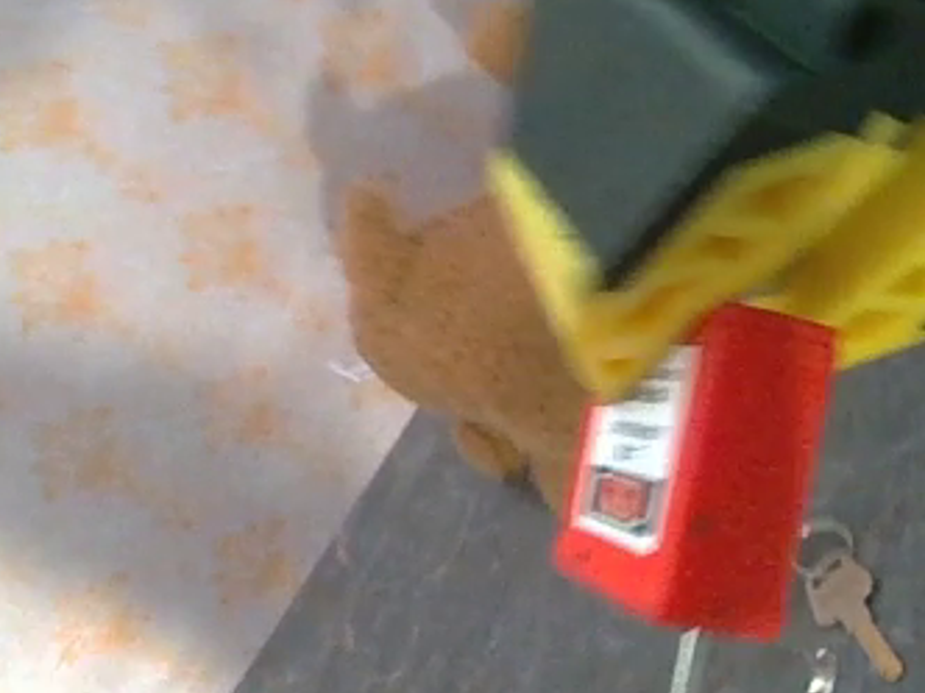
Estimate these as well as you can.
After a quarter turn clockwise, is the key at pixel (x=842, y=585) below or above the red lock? below
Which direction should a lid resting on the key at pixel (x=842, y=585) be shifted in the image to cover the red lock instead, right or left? left
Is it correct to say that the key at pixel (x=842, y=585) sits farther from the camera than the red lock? yes
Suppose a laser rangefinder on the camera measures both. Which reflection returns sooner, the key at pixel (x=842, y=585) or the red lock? the red lock
